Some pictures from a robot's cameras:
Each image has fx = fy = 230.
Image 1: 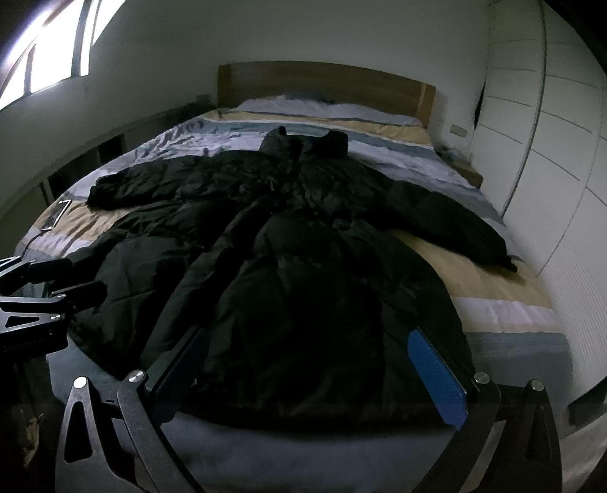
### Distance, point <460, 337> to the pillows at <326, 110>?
approximately 1713 mm

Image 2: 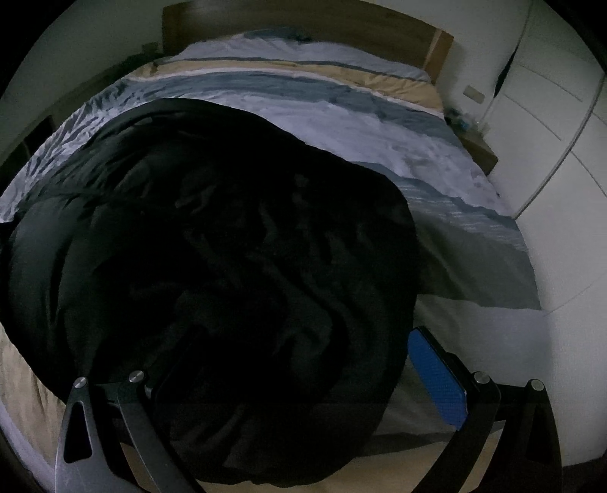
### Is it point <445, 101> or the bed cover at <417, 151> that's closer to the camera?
the bed cover at <417, 151>

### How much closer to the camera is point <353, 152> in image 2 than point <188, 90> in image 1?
1160 mm

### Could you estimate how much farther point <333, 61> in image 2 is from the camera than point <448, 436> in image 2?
approximately 641 mm

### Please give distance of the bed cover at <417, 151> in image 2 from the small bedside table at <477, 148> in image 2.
approximately 991 mm

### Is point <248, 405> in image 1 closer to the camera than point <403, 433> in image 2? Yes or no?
yes

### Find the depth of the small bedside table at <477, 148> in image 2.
approximately 1036 mm

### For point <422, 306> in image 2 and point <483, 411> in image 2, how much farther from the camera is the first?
approximately 225 mm

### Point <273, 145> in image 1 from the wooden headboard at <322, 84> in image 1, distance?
approximately 1370 mm

